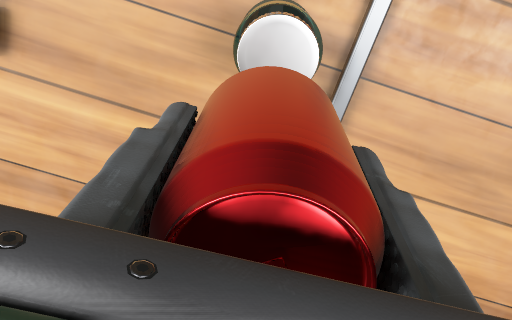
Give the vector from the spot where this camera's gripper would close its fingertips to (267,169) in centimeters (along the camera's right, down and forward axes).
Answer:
(-0.3, 0.6, -8.5)

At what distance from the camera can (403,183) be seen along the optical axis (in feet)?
1.93

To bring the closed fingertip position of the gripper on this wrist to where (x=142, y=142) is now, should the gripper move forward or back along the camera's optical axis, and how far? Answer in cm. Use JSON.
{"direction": "back", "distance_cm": 5.2}

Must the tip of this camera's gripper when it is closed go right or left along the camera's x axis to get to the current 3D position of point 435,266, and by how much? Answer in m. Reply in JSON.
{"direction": "right", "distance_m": 0.040}

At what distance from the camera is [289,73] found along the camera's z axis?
0.18 meters

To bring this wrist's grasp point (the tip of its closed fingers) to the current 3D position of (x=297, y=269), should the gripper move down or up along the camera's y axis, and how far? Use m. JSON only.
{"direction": "down", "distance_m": 0.031}

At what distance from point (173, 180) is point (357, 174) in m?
0.05

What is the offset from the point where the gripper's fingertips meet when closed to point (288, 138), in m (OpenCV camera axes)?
(0.003, -0.001, -0.077)

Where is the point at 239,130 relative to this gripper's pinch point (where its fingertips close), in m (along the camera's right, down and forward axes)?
(-0.010, -0.004, -0.070)

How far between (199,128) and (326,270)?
63 mm

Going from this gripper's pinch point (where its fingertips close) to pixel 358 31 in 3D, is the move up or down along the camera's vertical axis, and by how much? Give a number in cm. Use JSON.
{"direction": "up", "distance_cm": 14.6}

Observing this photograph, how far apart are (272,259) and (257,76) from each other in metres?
0.09

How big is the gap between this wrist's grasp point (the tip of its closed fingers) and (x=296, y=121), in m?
0.06

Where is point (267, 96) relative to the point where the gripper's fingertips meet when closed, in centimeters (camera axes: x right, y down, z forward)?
(-0.2, -1.7, -4.2)

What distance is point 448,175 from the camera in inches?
22.88

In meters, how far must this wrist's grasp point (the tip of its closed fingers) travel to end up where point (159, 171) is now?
0.07

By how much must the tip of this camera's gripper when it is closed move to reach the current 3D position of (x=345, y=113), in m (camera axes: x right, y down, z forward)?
(0.109, -0.056, 0.366)

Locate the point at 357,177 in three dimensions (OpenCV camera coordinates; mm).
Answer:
(26, 4, 110)

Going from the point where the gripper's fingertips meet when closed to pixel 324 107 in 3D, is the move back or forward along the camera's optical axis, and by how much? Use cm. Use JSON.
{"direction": "back", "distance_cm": 2.9}

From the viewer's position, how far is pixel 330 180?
0.10m
